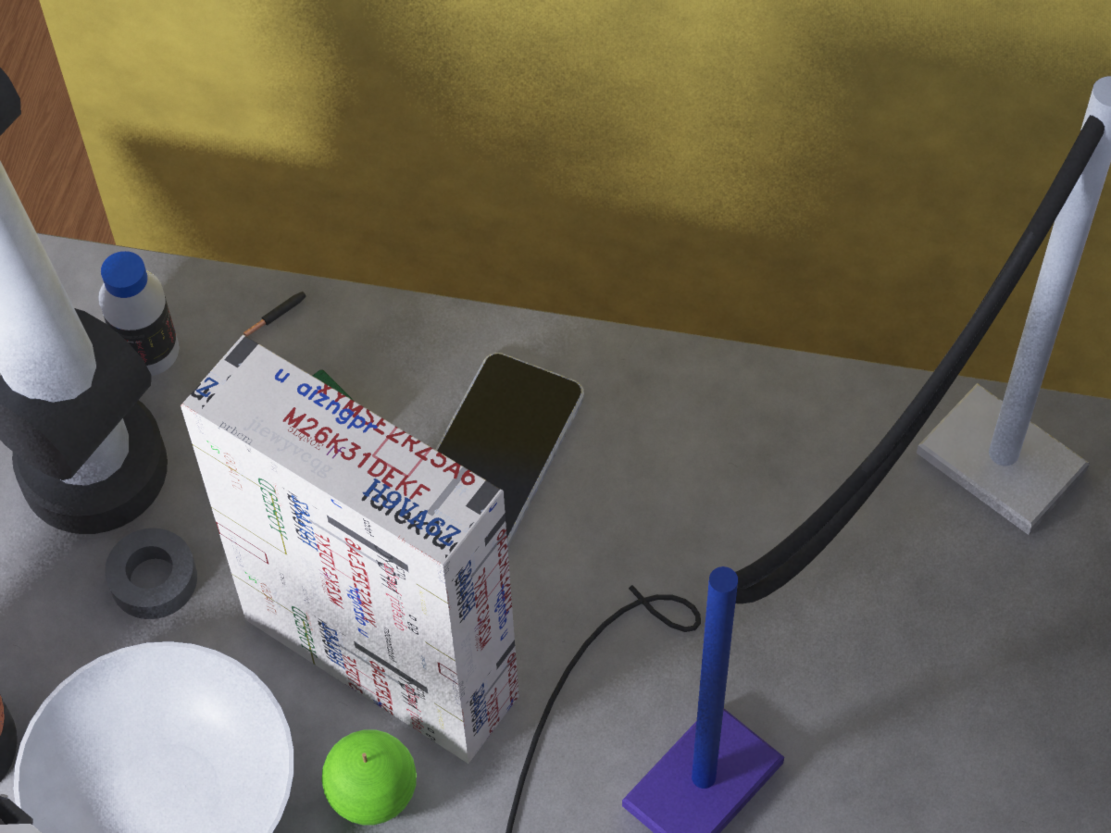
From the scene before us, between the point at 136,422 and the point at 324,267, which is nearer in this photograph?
the point at 136,422

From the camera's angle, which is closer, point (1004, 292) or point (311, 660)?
point (1004, 292)

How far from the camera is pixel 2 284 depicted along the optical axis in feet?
4.700

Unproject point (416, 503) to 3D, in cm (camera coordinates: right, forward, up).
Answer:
(-7.7, 132.2, -4.9)

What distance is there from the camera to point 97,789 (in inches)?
60.72

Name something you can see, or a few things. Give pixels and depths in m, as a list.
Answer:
- bottle (138, 310): 1.638 m

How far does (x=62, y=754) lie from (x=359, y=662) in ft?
0.667

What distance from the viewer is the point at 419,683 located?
1484 millimetres

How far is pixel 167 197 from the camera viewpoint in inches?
78.57

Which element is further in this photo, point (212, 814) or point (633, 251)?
point (633, 251)

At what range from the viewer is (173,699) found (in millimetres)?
1563

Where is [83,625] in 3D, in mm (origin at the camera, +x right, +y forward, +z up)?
(-318, 1607, -141)

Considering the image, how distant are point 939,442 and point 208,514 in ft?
1.668

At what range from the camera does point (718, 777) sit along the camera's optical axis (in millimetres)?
1529

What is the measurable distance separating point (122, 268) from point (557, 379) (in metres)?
0.313

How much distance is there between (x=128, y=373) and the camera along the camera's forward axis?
156.0 centimetres

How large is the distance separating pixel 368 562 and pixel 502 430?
1.033 feet

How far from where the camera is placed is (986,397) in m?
1.667
